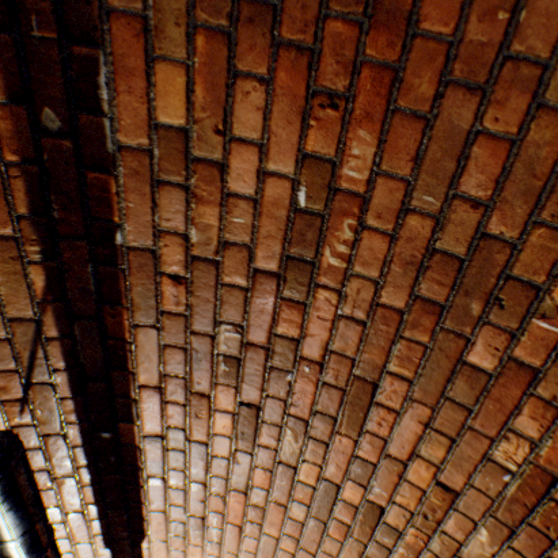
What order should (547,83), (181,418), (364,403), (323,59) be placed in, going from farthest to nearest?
(181,418)
(364,403)
(323,59)
(547,83)

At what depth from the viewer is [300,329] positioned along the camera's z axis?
1398 millimetres

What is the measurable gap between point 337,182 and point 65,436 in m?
1.55

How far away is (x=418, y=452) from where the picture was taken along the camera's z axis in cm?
150

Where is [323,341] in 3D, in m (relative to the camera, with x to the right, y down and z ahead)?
(0.15, 0.19, 1.39)

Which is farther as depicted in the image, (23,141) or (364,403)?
(364,403)

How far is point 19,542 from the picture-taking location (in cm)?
144

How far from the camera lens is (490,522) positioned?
148 cm

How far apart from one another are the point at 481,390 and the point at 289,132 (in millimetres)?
892

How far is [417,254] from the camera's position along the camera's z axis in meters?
1.09

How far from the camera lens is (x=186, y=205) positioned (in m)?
1.20

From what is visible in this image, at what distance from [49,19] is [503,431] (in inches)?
61.3

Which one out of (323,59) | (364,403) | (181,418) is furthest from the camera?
(181,418)

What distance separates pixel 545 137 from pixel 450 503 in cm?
128

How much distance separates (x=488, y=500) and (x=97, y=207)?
4.90 ft

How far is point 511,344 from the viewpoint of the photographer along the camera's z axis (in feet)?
3.62

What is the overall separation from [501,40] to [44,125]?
1053 mm

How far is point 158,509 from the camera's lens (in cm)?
231

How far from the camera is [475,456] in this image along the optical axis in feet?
4.52

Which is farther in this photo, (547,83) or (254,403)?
(254,403)

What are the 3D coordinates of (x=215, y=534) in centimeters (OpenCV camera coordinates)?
(-30, 126, 241)

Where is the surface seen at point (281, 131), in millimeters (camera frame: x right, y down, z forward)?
(9, -359, 1012)

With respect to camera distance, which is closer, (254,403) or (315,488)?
(254,403)
